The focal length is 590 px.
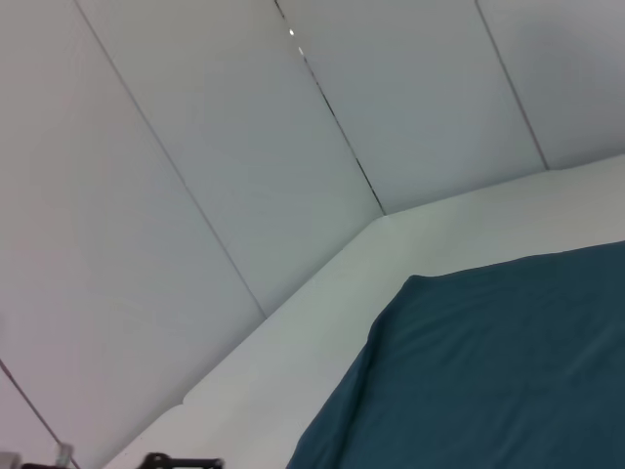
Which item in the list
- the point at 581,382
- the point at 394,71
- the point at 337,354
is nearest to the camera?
the point at 581,382

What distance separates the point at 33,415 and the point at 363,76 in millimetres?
788

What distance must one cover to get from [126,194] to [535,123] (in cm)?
65.4

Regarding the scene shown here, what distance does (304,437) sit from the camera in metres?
0.596

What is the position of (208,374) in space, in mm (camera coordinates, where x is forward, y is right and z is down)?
(933, -172, 218)

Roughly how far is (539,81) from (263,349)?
0.589 meters

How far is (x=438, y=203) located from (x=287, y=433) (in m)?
0.625

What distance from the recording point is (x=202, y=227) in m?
0.995

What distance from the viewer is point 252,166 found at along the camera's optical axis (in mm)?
1079

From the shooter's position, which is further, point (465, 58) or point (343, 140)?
point (343, 140)

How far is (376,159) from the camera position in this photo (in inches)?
47.90

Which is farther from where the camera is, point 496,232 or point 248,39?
point 248,39

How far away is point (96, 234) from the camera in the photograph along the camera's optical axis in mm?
877

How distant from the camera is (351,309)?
0.876 metres

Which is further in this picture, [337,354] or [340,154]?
[340,154]

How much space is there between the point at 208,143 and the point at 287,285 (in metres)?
0.294

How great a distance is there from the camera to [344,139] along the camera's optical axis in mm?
1238

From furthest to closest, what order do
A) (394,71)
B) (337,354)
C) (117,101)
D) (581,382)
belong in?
(394,71)
(117,101)
(337,354)
(581,382)

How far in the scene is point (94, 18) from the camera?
910 millimetres

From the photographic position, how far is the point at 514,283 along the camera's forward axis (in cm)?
68.0

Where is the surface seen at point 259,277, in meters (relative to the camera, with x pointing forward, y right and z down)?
(1.056, -0.105, 0.073)

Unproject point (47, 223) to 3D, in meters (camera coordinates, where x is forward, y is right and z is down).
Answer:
(0.834, -0.378, -0.018)

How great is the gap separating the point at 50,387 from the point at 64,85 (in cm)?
42.9
